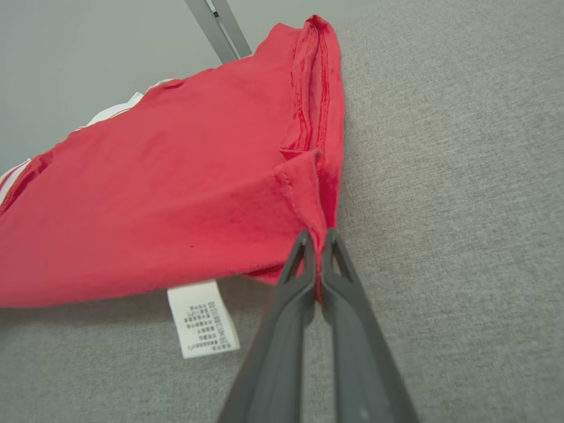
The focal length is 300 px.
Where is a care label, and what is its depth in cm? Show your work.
Pixel: (207, 332)
Endpoints: (194, 284), (212, 353)
Size in the image = sqrt((212 - 194)^2 + (353 - 284)^2) = 71 px
Real size ≈ 2.9 cm
Depth = focal length * real size / size in the image = 300 * 2.9 / 71 = 12.3 cm
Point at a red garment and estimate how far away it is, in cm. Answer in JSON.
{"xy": [175, 217], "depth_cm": 16.8}
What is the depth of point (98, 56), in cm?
67.2
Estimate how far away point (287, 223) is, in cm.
14.2
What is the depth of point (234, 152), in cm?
20.1
